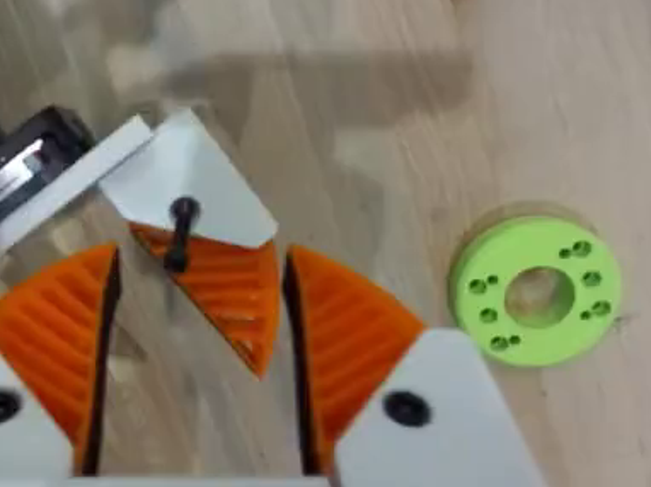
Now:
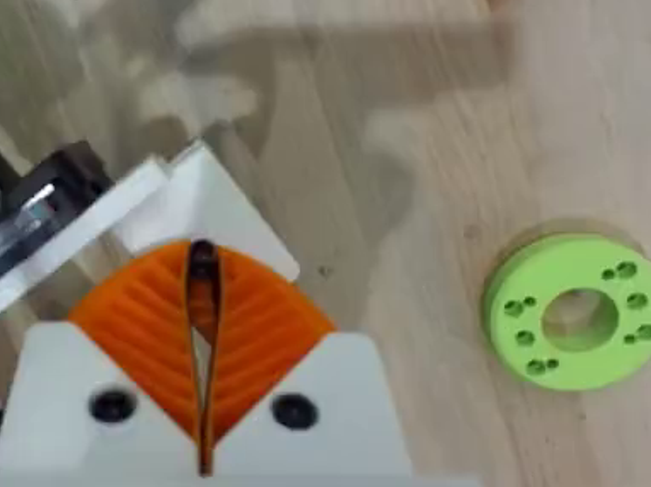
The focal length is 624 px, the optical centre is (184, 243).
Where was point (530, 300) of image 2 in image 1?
[493, 279]
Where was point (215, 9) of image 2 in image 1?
[194, 1]
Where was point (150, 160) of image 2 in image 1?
[137, 119]
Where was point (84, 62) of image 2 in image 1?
[67, 49]
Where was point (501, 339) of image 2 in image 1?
[466, 317]
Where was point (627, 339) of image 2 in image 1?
[583, 315]
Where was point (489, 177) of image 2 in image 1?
[454, 163]
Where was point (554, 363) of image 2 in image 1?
[516, 339]
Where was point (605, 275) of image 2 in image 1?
[562, 254]
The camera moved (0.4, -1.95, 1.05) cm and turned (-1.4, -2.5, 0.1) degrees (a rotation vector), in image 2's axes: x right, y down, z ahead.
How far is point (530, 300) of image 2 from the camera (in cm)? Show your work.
Same point in image 1: (493, 279)
Lens distortion: small
With the camera's turn undone = (493, 279) rotated by (1.4, 2.5, -0.1) degrees = (527, 264)
Shift in y = 264 - 300 = -36 px
Pixels from centre = 264 - 243 = 21 px
Depth = (focal length * move down - pixels from centre * move ahead) / shift = (624 * (-1.95) - 21 * 1.05) / (-36) = (-1216.8 - 22.05) / (-36) = -1238.85 / (-36) = 34.4 cm
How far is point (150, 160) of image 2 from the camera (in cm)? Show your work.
Same point in image 1: (137, 119)
Lens distortion: small
With the camera's turn undone = (137, 119) rotated by (1.4, 2.5, -0.1) degrees = (164, 103)
Shift in y = 103 - 160 = -57 px
Pixels from centre = 103 - 243 = -140 px
Depth = (focal length * move down - pixels from centre * move ahead) / shift = (624 * (-1.95) - (-140) * 1.05) / (-57) = (-1216.8 - (-147)) / (-57) = -1069.8 / (-57) = 18.8 cm
